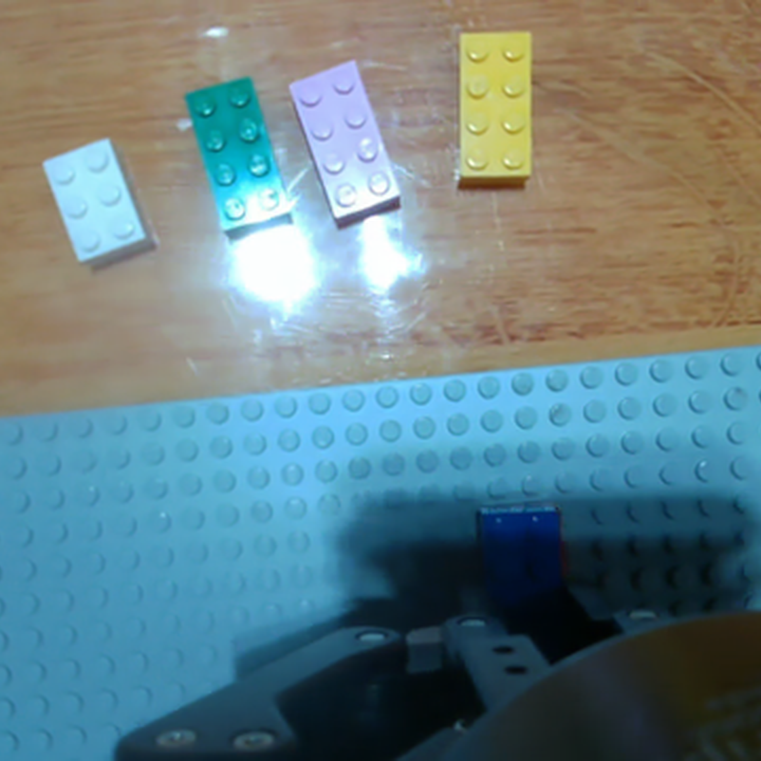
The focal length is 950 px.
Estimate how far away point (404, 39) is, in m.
0.227
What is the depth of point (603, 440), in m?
0.222
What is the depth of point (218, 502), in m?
0.223
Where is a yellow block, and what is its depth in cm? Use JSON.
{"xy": [495, 51], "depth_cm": 21.9}
